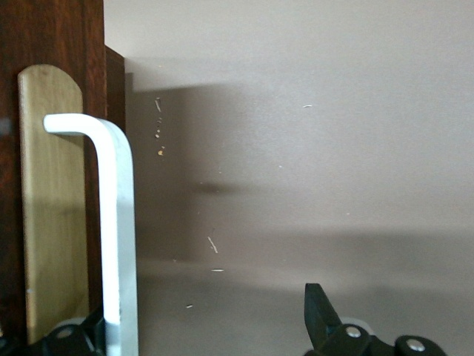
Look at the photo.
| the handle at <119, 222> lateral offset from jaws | 3.8 cm to the left. |
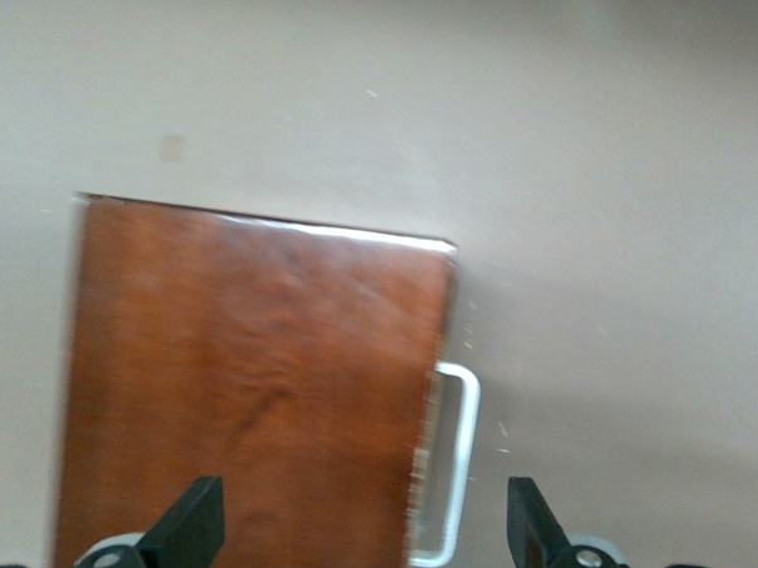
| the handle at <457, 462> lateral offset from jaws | 7.8 cm to the right. |
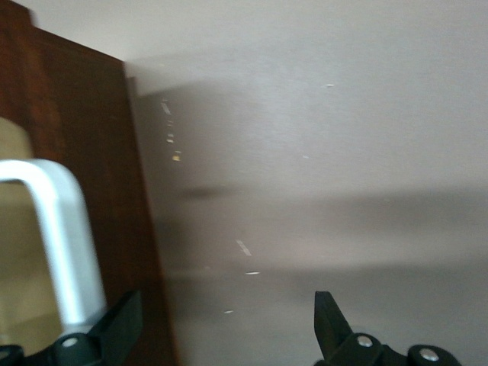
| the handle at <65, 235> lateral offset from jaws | 6.9 cm to the left. |
